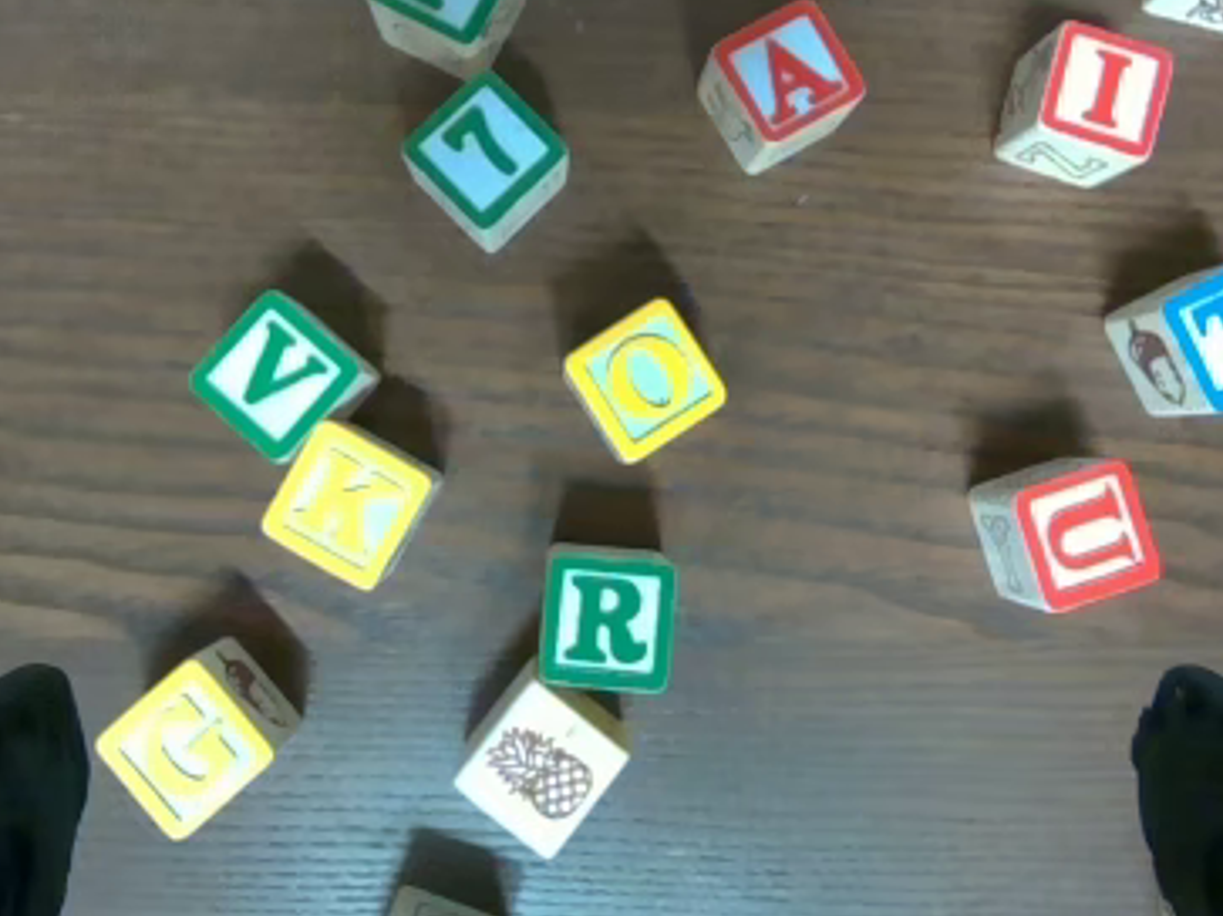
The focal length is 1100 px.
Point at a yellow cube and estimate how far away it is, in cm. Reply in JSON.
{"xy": [641, 375], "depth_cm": 25.9}
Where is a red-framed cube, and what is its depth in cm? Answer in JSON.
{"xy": [783, 89], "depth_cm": 26.8}
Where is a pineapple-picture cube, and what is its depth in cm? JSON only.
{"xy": [550, 745], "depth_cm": 25.0}
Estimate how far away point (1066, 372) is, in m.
0.295
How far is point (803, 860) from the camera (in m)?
0.280
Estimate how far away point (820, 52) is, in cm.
26.9
